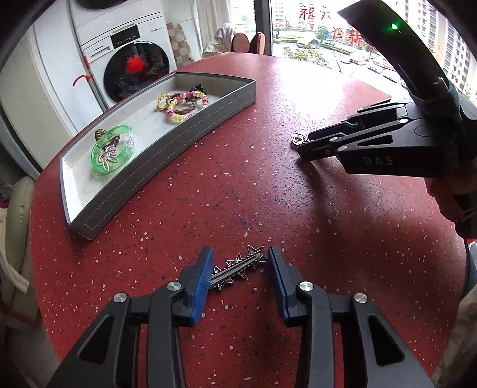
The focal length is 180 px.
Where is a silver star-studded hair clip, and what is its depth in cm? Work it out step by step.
Position in the image: (238, 267)
Edge pixels: (231, 260), (242, 278)
Apparent size = sqrt((242 - 231)**2 + (278 - 260)**2) = 21 px
Actual size ~ 1.5 cm
Depth = focal length * actual size / apparent size = 180 * 1.5 / 21 = 12.9 cm
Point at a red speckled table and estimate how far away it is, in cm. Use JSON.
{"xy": [268, 191], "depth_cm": 16.0}
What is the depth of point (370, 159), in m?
0.088
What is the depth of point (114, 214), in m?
0.158
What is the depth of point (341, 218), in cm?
13.9
